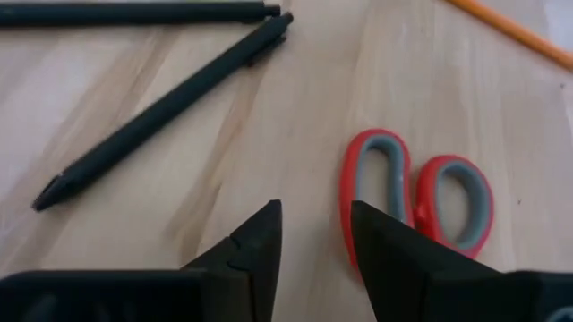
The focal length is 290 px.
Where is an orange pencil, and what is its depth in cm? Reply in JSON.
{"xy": [484, 13], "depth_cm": 20.3}
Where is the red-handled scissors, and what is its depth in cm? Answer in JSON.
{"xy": [424, 218], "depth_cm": 12.6}
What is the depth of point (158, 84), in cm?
13.4
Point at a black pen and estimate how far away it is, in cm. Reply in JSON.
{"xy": [265, 38], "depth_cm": 14.8}
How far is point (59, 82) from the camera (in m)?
0.125
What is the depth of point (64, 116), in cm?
11.9
